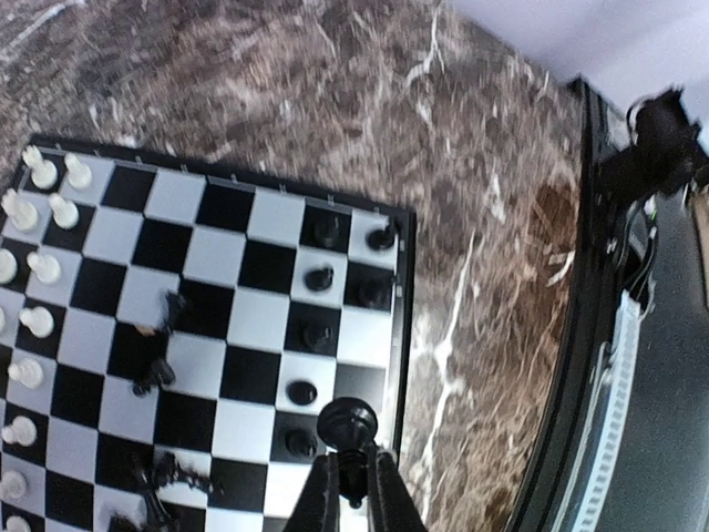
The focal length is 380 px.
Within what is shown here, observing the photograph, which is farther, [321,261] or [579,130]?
[579,130]

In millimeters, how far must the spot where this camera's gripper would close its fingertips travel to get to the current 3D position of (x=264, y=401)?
115

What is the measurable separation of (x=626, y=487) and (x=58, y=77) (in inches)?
25.74

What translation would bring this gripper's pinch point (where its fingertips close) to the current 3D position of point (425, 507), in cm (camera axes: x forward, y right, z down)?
(12.7, 5.2, 10.8)

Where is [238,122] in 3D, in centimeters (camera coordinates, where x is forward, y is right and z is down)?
(25.8, -7.8, -10.6)

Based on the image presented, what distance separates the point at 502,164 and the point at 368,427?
29.9cm

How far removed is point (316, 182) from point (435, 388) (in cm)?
16.5

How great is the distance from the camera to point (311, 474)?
7.8 cm

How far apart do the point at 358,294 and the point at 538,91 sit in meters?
0.369

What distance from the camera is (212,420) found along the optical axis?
0.603ft

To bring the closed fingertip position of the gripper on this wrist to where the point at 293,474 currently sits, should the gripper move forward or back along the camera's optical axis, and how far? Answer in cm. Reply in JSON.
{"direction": "forward", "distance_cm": 9.5}

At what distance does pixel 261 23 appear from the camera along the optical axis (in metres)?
0.294

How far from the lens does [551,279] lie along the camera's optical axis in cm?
30.7

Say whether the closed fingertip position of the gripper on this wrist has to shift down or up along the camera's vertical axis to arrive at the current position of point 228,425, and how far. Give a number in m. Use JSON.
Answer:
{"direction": "down", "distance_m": 0.030}

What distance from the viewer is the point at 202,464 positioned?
0.175 metres

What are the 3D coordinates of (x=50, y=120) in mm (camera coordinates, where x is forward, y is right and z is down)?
(212, -222, -111)

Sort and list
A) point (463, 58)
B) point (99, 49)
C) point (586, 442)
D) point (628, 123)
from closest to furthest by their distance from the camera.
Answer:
point (99, 49), point (586, 442), point (463, 58), point (628, 123)

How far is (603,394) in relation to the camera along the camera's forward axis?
0.291 metres

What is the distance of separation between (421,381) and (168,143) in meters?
0.239

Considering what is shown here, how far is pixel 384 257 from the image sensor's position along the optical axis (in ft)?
0.796

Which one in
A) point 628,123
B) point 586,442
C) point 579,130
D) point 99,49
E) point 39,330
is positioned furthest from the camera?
point 628,123

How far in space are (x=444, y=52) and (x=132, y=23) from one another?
31.5cm

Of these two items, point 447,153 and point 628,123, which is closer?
point 447,153

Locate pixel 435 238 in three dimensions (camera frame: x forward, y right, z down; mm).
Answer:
(279, 68, -22)

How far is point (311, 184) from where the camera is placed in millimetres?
242

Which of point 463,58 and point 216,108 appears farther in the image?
point 463,58

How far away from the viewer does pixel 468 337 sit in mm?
264
